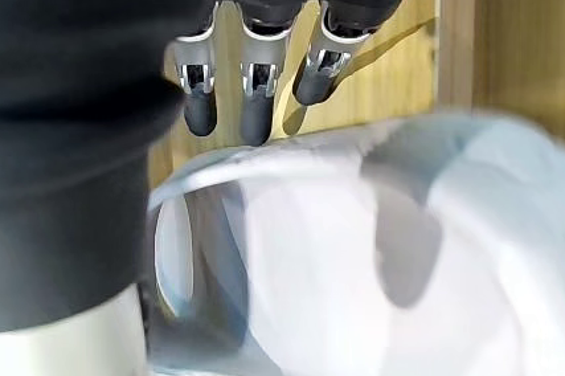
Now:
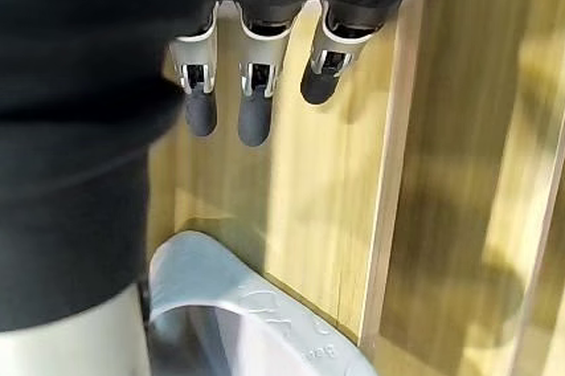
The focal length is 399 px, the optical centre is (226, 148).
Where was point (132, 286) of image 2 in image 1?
on the gripper
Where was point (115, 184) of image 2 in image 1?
on the gripper
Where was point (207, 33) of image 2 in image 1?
on the gripper
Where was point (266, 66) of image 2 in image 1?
on the gripper
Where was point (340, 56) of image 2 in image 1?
on the gripper
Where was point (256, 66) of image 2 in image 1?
on the gripper
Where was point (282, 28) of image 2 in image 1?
on the gripper
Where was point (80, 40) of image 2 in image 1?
on the gripper
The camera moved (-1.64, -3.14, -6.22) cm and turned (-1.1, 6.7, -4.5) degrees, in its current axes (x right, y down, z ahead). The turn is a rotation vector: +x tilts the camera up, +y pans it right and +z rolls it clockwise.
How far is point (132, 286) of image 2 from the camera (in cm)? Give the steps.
Same point in image 1: it moves with the camera, so can't triangulate
Depth ≈ 6.0 cm
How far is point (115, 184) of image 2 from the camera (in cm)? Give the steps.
Same point in image 1: it moves with the camera, so can't triangulate
Depth ≈ 5.4 cm
